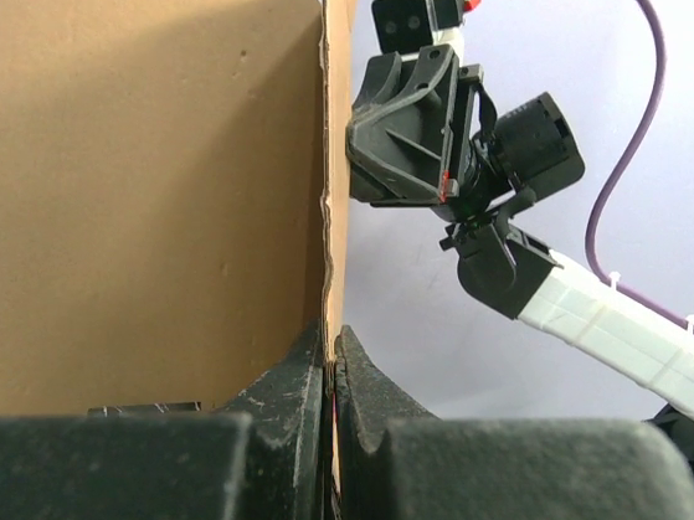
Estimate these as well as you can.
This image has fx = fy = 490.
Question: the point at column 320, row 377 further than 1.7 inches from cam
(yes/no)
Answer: Yes.

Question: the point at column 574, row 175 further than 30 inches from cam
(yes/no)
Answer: No.

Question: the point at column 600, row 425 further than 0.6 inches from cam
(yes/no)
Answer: Yes.

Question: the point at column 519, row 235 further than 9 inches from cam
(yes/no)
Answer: Yes.

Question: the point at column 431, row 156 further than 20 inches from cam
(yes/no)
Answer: No.

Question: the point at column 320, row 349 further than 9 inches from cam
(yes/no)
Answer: No.

